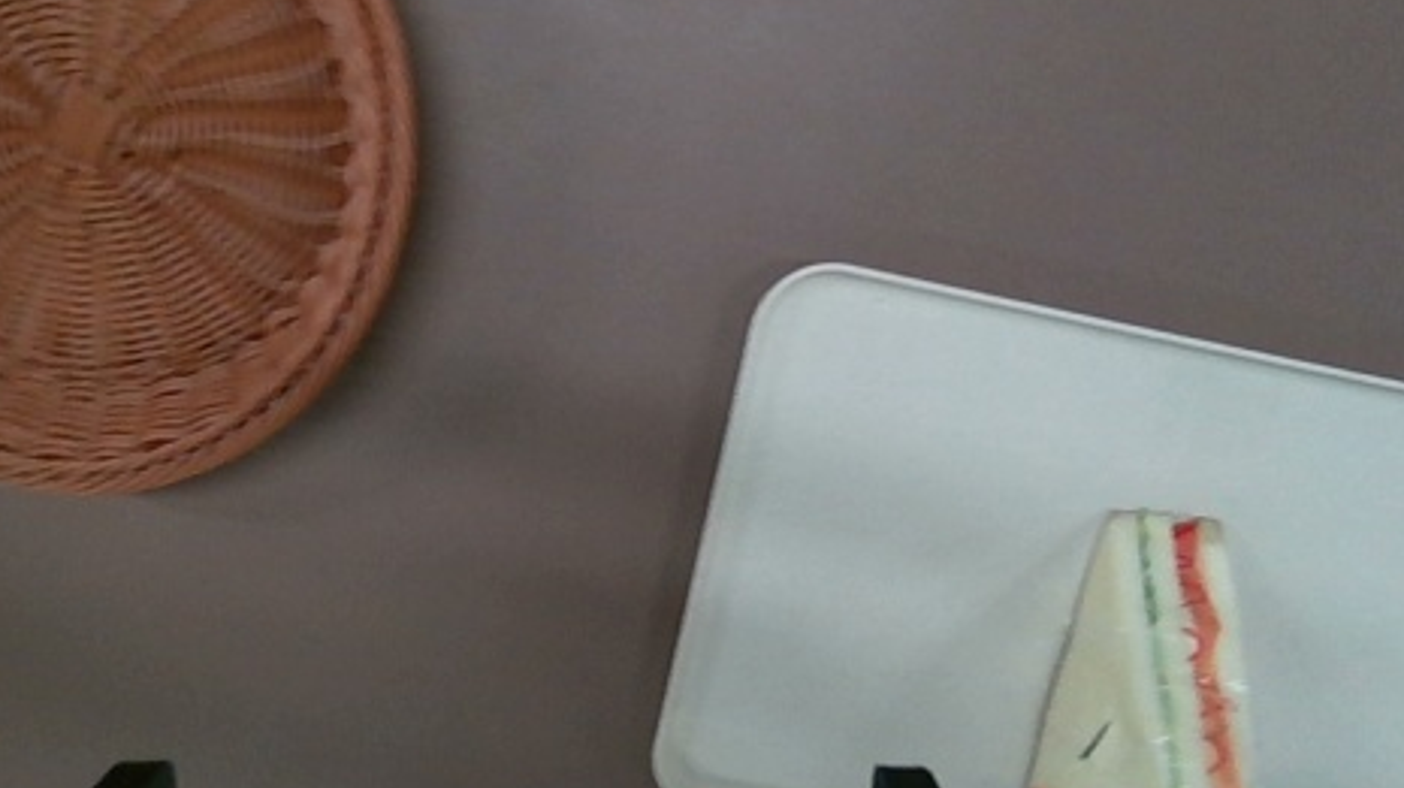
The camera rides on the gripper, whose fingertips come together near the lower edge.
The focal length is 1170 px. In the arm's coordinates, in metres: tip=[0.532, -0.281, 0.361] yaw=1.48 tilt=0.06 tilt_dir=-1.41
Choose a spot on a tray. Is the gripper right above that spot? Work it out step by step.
Tray: at (931, 448)
Spot straight below the gripper: (632, 375)
Error right in the picture ≈ 0.131 m
Error up in the picture ≈ -0.032 m
Picture right, in the arm's axes = (cos(yaw), sin(yaw)) = (cos(1.48), sin(1.48)) = (0.091, 0.996)
Picture up, in the arm's axes = (-sin(yaw), cos(yaw)) = (-0.996, 0.091)
Move = error right * picture right + error up * picture up = 0.131 * (0.091, 0.996) + (-0.032) * (-0.996, 0.091) = (0.044, 0.128) m
Target = tip + move = (0.532, -0.281) + (0.044, 0.128) = (0.576, -0.153) m
Length of the move = sqrt(0.044^2 + 0.128^2) = 0.135 m
Lined up (within 0.02 m)? 0.135 >= 0.02, so no
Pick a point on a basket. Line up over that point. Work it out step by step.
Basket: at (46, 83)
Spot straight below the gripper: (632, 375)
Error right in the picture ≈ -0.243 m
Error up in the picture ≈ 0.126 m
Picture right, in the arm's axes = (cos(yaw), sin(yaw)) = (cos(1.48), sin(1.48)) = (0.091, 0.996)
Picture up, in the arm's axes = (-sin(yaw), cos(yaw)) = (-0.996, 0.091)
Move = error right * picture right + error up * picture up = -0.243 * (0.091, 0.996) + 0.126 * (-0.996, 0.091) = (-0.148, -0.231) m
Target = tip + move = (0.532, -0.281) + (-0.148, -0.231) = (0.384, -0.512) m
Length of the move = sqrt((-0.148)^2 + (-0.231)^2) = 0.274 m
Lined up to begin with (within 0.02 m)? 0.274 >= 0.02, so no
